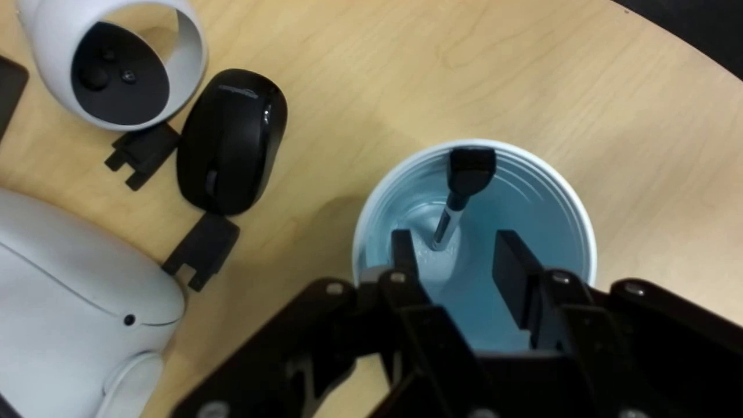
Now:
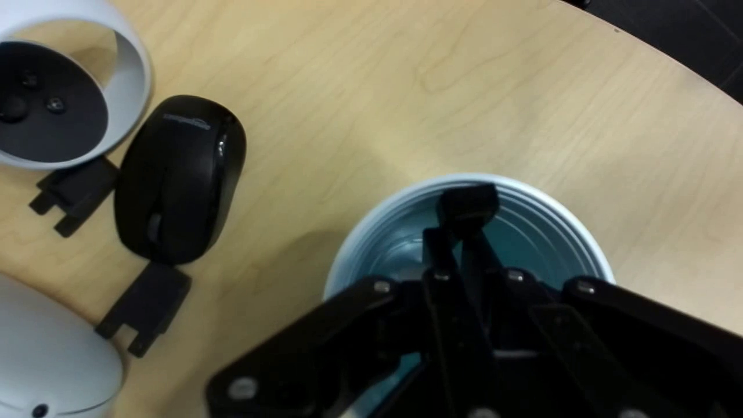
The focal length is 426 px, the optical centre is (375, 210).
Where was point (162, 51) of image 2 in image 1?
[214, 30]
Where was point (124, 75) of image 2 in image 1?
[183, 51]
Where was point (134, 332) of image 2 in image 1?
[193, 271]
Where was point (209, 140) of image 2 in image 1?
[257, 109]
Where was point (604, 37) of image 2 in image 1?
[614, 18]
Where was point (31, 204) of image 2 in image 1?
[106, 162]
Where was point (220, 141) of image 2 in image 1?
[266, 111]
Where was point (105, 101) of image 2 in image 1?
[167, 74]
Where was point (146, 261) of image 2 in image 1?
[202, 212]
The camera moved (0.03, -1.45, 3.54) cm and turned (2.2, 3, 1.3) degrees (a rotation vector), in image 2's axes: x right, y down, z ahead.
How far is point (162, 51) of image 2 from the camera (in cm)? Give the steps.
Match in image 1: (214, 30)
Lens distortion: small
With the camera's turn undone = (214, 30) rotated by (-2.2, -3, -1.3) degrees = (187, 49)
Parallax in x = 187 − 162 = 25 px
Pixels from centre = 187 − 375 = -188 px
Depth = (focal length × move right − pixels from centre × move ahead) / parallax = (426 × 0.03 − (-188) × 3.54) / 25 = (12.78 − (-665.52)) / 25 = 678.3 / 25 = 27.1 cm
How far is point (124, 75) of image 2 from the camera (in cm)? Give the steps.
Match in image 1: (183, 51)
Lens distortion: small
With the camera's turn undone = (183, 51) rotated by (-2.2, -3, -1.3) degrees = (155, 70)
Parallax in x = 155 − 124 = 31 px
Pixels from centre = 155 − 375 = -220 px
Depth = (focal length × move right − pixels from centre × move ahead) / parallax = (426 × 0.03 − (-220) × 3.54) / 31 = (12.78 − (-778.8)) / 31 = 791.58 / 31 = 25.5 cm
